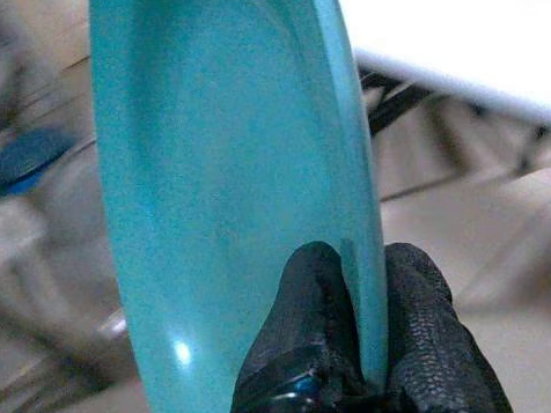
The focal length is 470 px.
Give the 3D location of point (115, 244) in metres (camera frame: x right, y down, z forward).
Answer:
(-0.072, 0.017, 0.218)

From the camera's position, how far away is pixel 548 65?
0.32 m

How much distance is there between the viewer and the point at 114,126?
20.4 centimetres

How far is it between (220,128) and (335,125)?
0.293 feet

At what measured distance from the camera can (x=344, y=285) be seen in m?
0.08

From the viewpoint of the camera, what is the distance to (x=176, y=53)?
0.525ft

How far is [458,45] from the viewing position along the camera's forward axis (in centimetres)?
37.1

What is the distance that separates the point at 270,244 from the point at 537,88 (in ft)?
0.86

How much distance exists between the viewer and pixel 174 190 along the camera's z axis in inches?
7.67

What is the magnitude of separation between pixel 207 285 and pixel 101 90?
0.295 feet

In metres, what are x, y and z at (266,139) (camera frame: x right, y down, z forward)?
(-0.002, -0.018, 0.124)

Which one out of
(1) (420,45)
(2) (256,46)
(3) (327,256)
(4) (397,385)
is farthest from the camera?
(1) (420,45)

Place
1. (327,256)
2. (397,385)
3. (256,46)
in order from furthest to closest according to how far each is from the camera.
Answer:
(256,46) > (327,256) > (397,385)

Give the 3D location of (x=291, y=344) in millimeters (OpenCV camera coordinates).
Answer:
(2, 19, 64)

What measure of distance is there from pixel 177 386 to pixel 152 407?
1.4 centimetres

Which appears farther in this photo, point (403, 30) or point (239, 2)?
point (403, 30)

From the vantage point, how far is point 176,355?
200 millimetres

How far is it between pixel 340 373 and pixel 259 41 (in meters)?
0.08

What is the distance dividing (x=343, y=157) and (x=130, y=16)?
134 mm

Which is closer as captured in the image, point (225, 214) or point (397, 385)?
point (397, 385)

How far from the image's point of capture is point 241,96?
13.1 cm

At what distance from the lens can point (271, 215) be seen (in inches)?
5.11

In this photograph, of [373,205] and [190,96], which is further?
[190,96]
